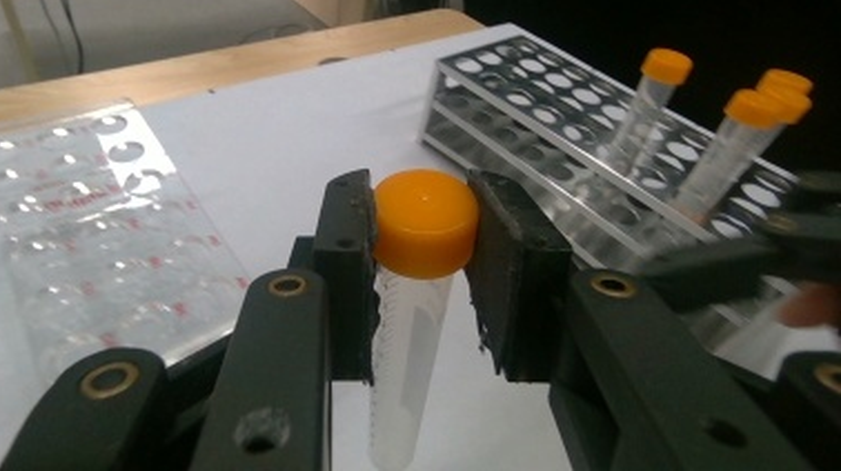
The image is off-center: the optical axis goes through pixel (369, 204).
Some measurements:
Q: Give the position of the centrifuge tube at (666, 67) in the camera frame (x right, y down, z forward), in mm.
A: (157, -73, 254)
